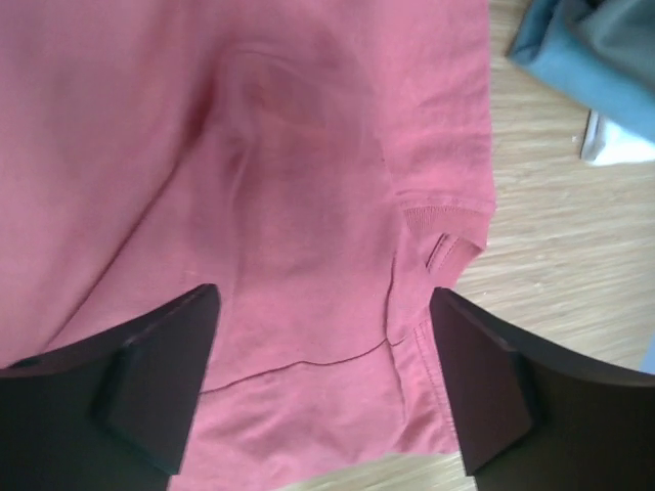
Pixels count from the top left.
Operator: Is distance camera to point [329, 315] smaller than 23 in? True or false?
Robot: true
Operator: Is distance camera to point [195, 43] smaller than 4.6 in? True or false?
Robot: false
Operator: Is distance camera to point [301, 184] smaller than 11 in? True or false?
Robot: true
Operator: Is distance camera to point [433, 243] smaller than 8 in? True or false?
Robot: false
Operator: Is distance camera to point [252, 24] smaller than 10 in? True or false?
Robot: true
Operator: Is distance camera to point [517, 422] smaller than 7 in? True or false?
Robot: true
